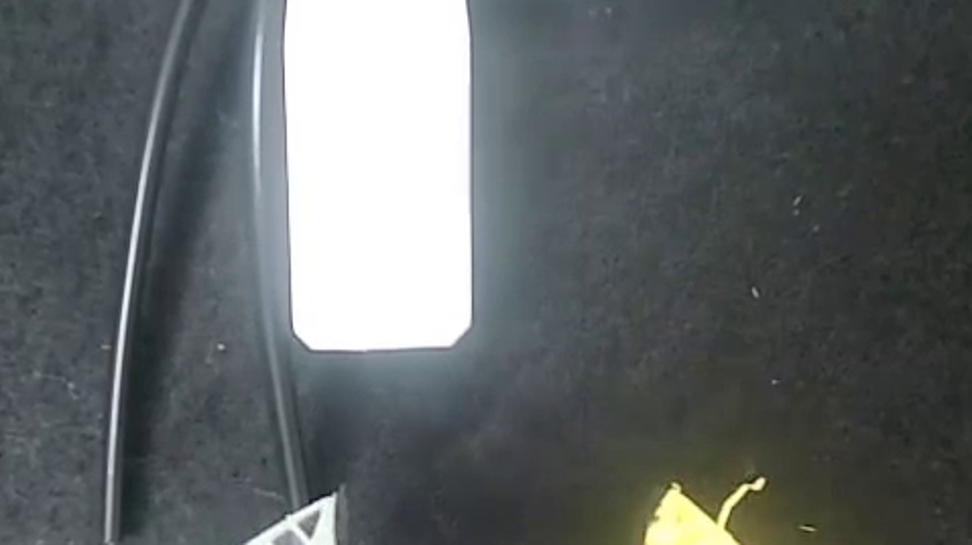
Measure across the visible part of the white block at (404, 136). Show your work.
Physical span ≈ 2.1 cm
Edge pixels: (285, 136), (470, 136)
Apparent span = 470 − 285 = 185 px
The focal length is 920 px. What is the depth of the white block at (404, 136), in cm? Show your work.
Depth = focal length × physical span / apparent span = 920 × 2.1 / 185 = 10.4 cm
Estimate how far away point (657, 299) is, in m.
0.137
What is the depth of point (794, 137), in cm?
13.4
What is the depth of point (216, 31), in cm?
13.2
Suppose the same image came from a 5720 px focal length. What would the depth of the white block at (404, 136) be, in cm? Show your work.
Depth = focal length × physical span / apparent span = 5720 × 2.1 / 185 = 64.9 cm
